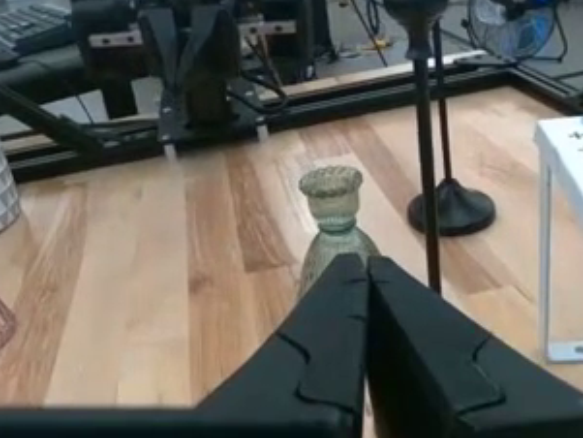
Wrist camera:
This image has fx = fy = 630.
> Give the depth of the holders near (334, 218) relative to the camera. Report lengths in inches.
The depth is 15 in.
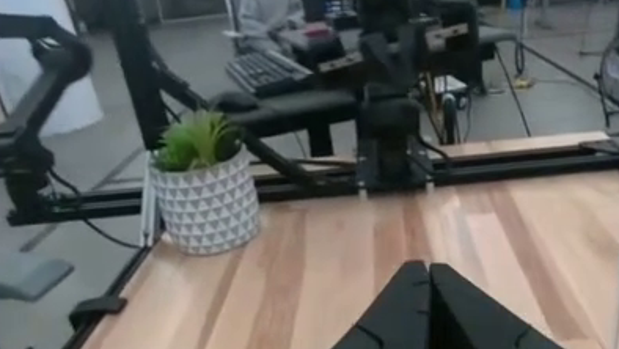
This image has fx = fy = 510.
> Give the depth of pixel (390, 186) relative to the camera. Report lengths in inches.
The depth is 32 in.
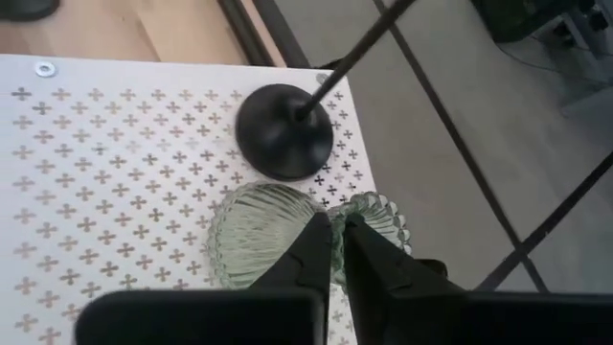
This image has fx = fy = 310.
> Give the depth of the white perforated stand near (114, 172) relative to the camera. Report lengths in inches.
The depth is 7 in.
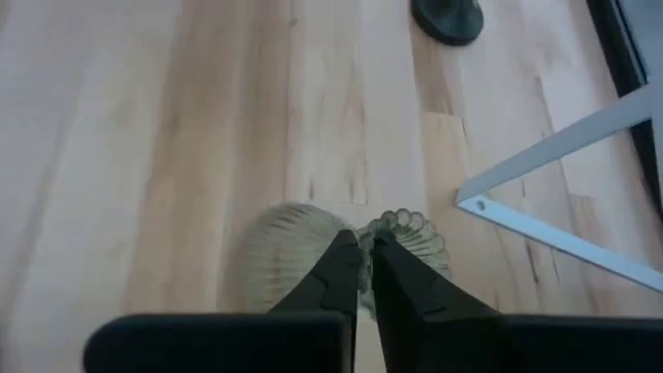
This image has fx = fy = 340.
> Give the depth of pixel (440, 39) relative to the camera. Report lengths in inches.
The depth is 11 in.
